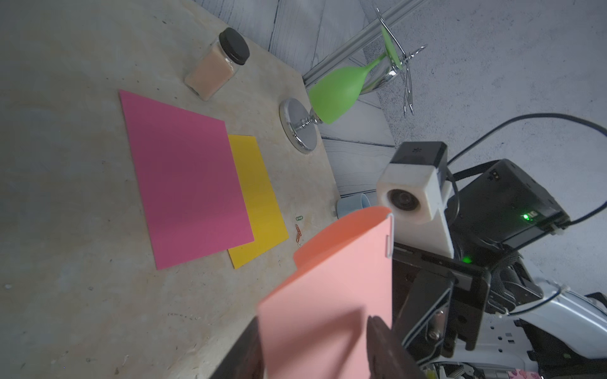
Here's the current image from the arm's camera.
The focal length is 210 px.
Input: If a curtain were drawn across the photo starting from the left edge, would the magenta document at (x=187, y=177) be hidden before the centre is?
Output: yes
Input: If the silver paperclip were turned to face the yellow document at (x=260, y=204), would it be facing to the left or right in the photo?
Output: left
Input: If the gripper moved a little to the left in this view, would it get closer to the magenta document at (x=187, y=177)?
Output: yes
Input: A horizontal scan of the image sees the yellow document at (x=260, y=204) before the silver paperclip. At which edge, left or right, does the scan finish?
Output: right
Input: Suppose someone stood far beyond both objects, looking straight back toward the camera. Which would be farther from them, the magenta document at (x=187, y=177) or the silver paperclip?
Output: the silver paperclip
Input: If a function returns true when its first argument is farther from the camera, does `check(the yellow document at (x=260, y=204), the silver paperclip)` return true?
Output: yes
